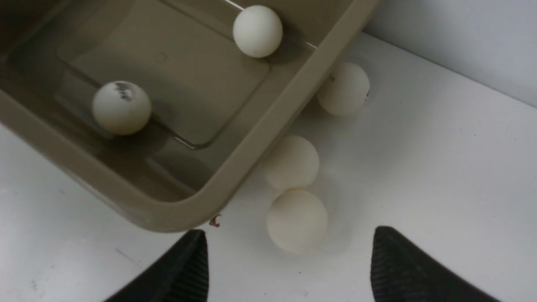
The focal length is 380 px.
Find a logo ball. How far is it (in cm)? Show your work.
Location: (121, 108)
Edge pixels: (103, 85), (139, 129)
Span in pixels = √((139 − 103)² + (129 − 85)²) = 57 px
Real span ≈ 4.0 cm
Depth = focal length × real span ÷ span in pixels = 380 × 4.0 ÷ 57 = 26.7 cm
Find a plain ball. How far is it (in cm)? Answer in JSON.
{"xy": [256, 30], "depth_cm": 30.4}
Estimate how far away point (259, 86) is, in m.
0.32
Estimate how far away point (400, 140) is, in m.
0.30
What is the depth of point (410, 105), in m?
0.31
